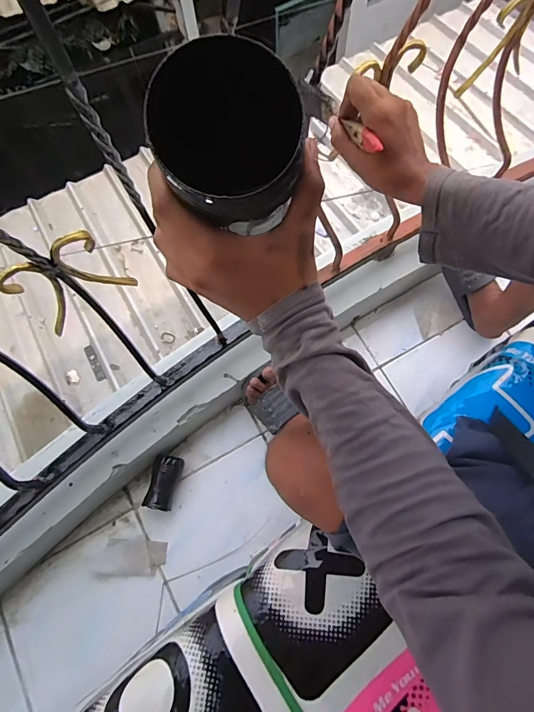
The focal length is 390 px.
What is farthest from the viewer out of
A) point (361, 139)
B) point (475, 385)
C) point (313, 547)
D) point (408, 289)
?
point (408, 289)

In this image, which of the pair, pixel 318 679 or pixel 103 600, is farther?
pixel 103 600

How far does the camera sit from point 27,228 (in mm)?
2427

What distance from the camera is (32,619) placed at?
830 millimetres

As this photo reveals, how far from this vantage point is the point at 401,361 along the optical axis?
2.796 feet

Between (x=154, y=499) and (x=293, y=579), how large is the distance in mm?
402

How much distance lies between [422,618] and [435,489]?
0.081 m

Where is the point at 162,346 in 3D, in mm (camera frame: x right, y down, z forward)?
(-534, -50, 2035)

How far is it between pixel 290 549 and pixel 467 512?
0.269 m

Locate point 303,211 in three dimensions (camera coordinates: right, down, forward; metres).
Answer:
(0.024, -0.096, 0.257)

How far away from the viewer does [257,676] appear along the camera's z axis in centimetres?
43.0

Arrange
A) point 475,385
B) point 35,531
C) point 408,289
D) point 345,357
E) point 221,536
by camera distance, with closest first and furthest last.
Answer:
point 345,357
point 475,385
point 35,531
point 221,536
point 408,289

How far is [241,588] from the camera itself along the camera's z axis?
49.2 cm

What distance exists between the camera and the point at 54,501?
0.737 m

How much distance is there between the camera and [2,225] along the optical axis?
241.4 centimetres

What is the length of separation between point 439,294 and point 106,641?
1022 millimetres

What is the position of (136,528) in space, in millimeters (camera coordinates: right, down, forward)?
(-264, 352, 812)

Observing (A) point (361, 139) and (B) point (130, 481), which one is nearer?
(A) point (361, 139)

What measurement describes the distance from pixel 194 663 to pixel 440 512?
1.191ft

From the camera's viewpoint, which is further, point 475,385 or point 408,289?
point 408,289

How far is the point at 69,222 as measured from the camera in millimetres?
2462

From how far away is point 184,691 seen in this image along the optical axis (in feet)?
1.451

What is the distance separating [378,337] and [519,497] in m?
0.576
